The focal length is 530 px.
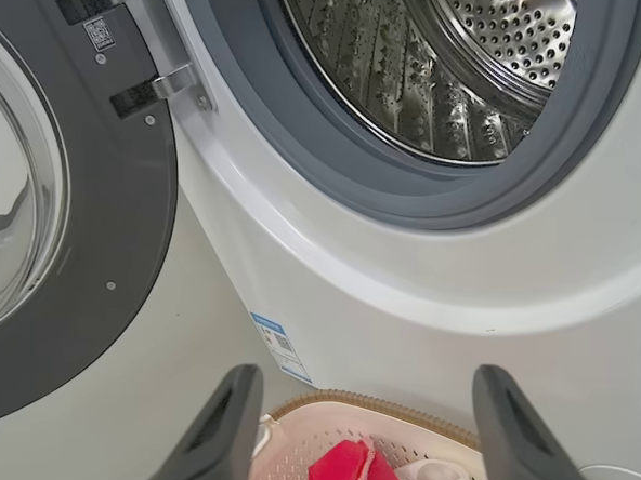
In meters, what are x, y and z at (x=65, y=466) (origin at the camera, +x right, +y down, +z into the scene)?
(-0.368, 0.328, 0.746)

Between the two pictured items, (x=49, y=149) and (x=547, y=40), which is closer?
(x=49, y=149)

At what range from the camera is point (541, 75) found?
0.566 meters

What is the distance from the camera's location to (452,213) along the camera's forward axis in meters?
0.368

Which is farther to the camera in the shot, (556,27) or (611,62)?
(556,27)

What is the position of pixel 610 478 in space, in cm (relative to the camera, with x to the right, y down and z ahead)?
(22.2, 18.2, 37.1)

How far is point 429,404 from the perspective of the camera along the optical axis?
49.8 cm

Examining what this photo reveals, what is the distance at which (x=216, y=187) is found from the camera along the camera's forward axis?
552mm

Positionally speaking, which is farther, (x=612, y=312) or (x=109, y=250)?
(x=109, y=250)

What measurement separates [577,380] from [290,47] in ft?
1.197

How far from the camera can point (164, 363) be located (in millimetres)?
867

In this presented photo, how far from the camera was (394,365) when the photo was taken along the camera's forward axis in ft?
1.644

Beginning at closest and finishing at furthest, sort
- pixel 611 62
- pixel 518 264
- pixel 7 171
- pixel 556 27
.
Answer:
1. pixel 611 62
2. pixel 518 264
3. pixel 7 171
4. pixel 556 27

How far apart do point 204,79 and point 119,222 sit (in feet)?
0.493

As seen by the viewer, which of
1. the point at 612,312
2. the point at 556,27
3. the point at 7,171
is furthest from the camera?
the point at 556,27

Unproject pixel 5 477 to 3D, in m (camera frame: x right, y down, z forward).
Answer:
(-0.465, 0.351, 0.763)

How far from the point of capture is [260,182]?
0.521 m

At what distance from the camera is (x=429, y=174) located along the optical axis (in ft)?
1.381

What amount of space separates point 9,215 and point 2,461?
0.543m

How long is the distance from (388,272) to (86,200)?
27.0cm

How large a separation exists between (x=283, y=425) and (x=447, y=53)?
1.450 feet

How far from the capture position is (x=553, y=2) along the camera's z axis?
530 mm

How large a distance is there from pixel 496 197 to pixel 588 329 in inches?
3.93
